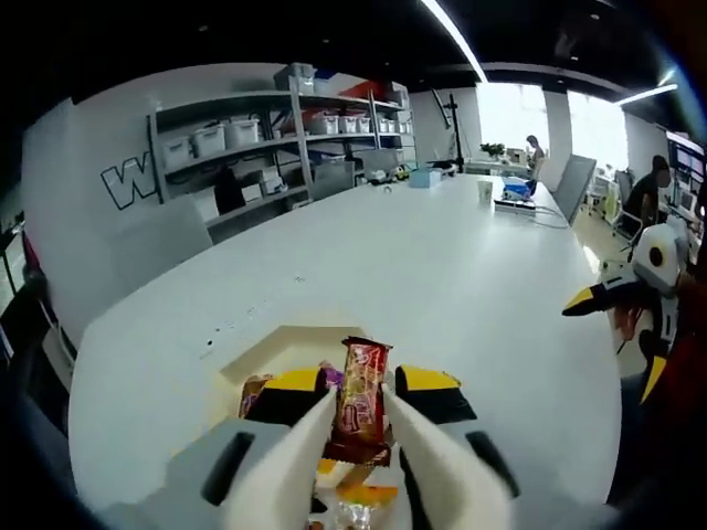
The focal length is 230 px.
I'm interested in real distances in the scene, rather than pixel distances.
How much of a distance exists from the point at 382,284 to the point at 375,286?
0.049ft

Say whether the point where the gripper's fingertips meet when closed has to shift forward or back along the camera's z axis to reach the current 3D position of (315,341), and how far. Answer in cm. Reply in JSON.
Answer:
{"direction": "forward", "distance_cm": 17.2}

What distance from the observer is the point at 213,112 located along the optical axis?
1.614 metres

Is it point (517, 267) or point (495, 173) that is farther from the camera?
point (495, 173)

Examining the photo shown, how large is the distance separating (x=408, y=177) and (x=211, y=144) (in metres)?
1.616

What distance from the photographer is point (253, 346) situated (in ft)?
0.875

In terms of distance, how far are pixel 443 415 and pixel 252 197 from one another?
2.543 metres

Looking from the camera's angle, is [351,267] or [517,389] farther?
[351,267]

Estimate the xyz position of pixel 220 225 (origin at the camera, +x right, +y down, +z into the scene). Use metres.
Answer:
(-1.452, -0.417, 2.130)

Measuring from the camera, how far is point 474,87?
3706 millimetres

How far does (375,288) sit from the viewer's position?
16.37 inches

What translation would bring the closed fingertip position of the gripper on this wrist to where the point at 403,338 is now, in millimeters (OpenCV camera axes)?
(64, 48, 176)

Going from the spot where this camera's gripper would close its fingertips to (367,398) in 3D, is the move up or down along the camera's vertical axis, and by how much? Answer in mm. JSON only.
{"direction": "down", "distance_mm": 19}

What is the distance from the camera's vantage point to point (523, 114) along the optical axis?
329.8cm

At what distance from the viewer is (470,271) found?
16.37 inches

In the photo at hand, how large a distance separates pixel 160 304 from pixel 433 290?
26.66 inches

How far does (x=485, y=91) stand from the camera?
11.742 ft

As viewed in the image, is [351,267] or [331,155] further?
[331,155]

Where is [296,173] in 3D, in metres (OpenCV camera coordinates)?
(-0.796, -1.181, 2.782)

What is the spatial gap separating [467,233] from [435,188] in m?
0.680

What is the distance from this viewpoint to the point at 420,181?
3.931ft

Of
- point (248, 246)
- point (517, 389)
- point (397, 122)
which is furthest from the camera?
point (397, 122)

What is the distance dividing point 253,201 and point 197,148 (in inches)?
31.83

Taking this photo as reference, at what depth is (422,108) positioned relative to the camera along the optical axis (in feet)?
14.646

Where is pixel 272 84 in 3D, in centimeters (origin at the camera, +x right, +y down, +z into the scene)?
(-109.3, -230.1, 215.5)

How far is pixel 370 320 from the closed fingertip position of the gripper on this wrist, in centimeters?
22.1

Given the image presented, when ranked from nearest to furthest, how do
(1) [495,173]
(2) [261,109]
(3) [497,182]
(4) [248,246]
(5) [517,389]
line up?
1. (5) [517,389]
2. (4) [248,246]
3. (3) [497,182]
4. (2) [261,109]
5. (1) [495,173]
